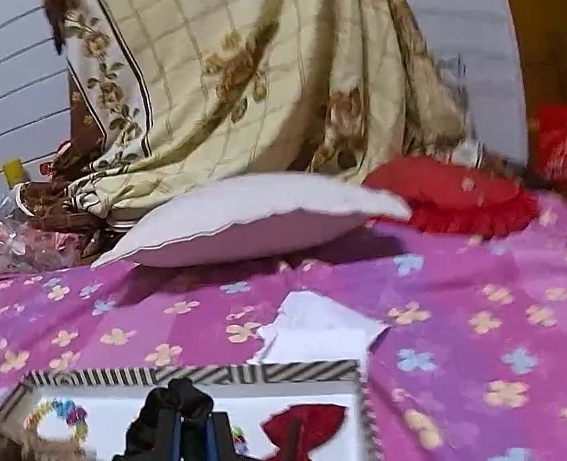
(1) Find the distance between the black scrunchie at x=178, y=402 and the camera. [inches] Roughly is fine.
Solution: 5 in
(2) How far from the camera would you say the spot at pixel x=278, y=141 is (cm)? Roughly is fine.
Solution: 88 cm
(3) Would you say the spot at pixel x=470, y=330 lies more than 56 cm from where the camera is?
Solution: Nope
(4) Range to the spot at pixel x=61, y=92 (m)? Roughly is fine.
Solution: 1.08 m
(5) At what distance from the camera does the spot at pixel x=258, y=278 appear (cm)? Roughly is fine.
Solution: 58 cm
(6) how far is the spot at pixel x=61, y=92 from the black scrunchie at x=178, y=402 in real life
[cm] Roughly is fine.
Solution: 124 cm
